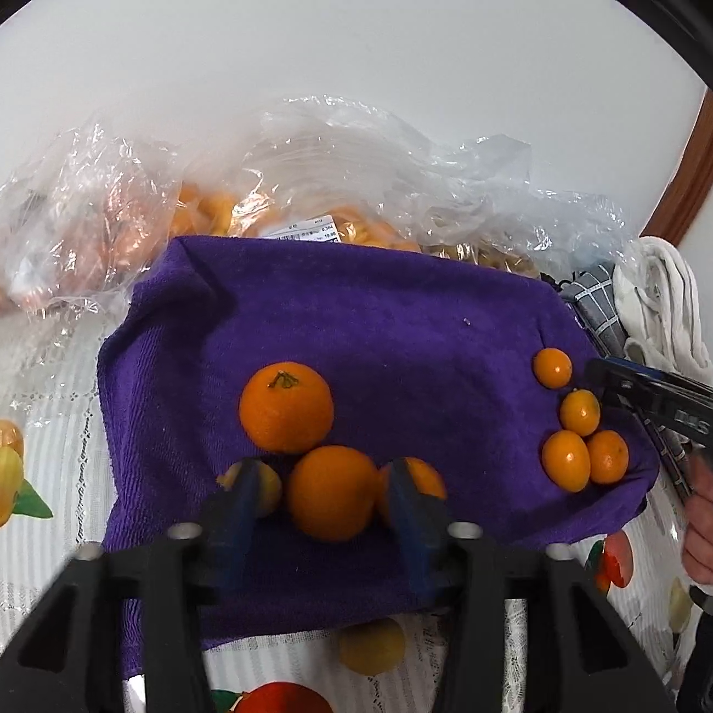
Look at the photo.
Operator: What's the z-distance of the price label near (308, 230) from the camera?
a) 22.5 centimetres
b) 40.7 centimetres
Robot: a)
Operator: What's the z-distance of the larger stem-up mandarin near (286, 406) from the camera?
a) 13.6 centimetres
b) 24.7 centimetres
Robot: a)
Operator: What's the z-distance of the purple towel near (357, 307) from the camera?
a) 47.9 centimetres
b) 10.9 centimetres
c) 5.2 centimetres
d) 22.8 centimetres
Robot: d)
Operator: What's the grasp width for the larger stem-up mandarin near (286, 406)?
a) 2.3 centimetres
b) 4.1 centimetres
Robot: b)
